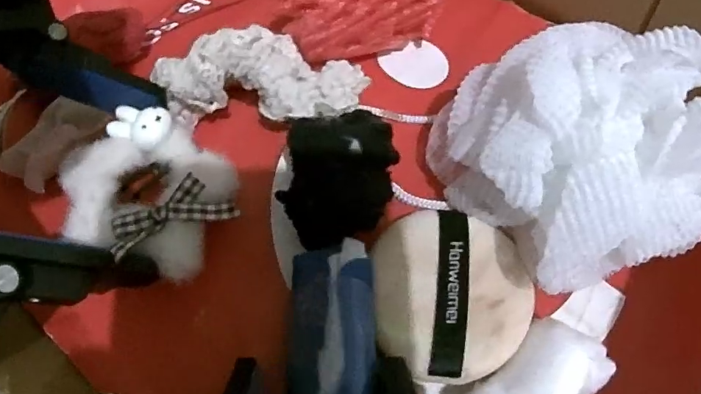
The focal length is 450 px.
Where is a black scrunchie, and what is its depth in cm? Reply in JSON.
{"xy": [340, 181], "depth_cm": 12.5}
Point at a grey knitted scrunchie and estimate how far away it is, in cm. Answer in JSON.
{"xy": [259, 78], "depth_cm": 13.9}
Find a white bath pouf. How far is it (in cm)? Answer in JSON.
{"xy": [582, 159], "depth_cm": 9.6}
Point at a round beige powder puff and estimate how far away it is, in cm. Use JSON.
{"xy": [454, 306], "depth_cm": 12.4}
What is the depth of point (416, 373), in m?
0.120
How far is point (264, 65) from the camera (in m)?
0.138
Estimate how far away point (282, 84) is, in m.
0.140
